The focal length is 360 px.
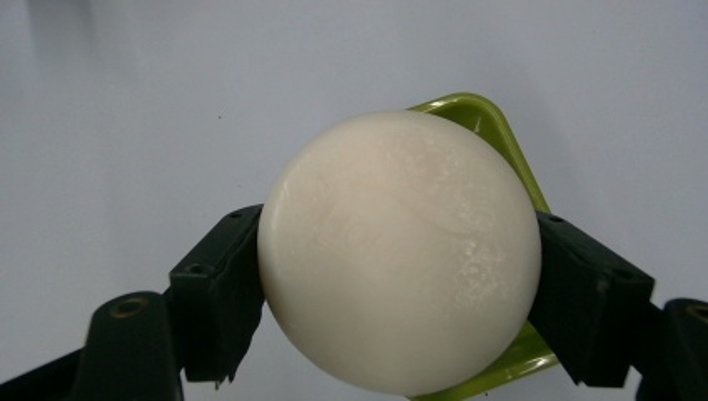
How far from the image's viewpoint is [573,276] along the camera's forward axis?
72 millimetres

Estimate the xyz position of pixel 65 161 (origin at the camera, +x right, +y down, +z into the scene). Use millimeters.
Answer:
(-174, -23, 217)

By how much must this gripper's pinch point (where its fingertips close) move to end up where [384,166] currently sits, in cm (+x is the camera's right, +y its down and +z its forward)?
(-0.2, -1.4, -3.8)

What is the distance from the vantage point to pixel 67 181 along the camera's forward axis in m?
0.214

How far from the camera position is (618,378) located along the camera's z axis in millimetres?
69

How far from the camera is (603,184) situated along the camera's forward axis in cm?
20.0

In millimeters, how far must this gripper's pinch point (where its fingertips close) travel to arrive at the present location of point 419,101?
128

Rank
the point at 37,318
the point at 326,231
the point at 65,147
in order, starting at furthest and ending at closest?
the point at 65,147
the point at 37,318
the point at 326,231

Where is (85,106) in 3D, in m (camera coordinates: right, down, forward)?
(-0.168, -0.059, 0.227)

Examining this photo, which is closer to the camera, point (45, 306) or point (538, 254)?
point (538, 254)

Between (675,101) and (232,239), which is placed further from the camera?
(675,101)

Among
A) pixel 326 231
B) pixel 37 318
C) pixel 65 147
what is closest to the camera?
pixel 326 231

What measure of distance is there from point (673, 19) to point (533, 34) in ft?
0.283

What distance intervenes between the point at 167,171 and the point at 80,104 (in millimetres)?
78

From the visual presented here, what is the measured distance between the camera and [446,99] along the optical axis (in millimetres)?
177

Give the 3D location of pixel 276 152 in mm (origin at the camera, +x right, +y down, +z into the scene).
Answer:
(-45, -28, 213)

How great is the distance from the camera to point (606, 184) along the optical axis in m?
0.200

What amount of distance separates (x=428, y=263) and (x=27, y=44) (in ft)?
1.015

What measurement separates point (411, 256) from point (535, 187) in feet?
0.389

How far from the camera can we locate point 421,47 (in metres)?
0.227

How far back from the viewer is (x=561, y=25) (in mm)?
227

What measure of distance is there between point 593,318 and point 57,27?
1.088ft

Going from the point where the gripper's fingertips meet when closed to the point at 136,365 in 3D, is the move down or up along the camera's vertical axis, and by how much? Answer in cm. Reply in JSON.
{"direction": "down", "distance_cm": 1.7}

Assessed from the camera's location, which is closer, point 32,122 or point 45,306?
point 45,306

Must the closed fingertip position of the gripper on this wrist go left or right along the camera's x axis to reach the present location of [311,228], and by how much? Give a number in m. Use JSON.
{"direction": "left", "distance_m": 0.017}

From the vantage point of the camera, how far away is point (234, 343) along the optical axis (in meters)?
0.072
